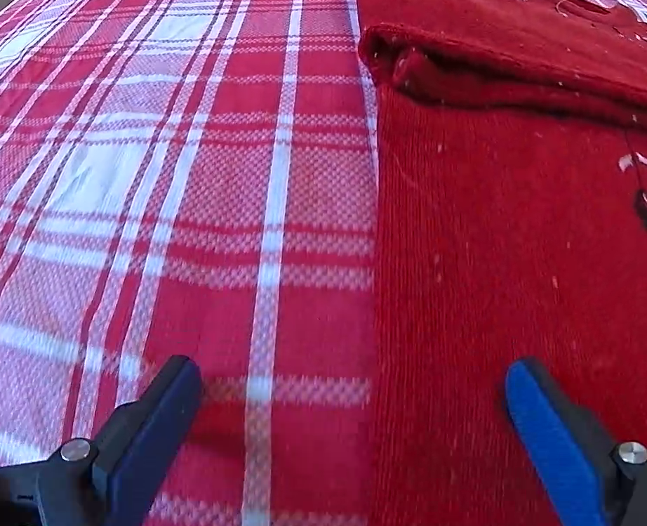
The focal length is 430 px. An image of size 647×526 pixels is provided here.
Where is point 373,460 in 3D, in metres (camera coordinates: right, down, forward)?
(0.012, 0.051, 0.103)

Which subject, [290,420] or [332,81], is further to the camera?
[332,81]

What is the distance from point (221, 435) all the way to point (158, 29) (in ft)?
0.92

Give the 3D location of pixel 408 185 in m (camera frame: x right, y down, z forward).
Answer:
(0.031, -0.028, 0.154)

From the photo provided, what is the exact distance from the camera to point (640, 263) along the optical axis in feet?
0.43

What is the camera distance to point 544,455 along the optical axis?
0.08 meters

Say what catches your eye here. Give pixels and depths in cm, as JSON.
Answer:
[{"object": "bed", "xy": [179, 153], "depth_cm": 17.6}]

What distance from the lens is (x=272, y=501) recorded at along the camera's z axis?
9.9cm

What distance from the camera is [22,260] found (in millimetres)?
142

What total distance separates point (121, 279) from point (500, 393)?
0.13 metres

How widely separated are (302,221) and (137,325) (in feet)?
0.22

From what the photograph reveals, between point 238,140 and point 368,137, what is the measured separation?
0.06m

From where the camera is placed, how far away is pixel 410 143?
167mm

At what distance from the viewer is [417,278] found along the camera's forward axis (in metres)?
0.13

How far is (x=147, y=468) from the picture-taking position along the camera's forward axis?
0.08 m

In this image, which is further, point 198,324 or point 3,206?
point 3,206

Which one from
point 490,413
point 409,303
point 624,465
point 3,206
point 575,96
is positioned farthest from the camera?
point 575,96

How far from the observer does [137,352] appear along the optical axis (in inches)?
4.84
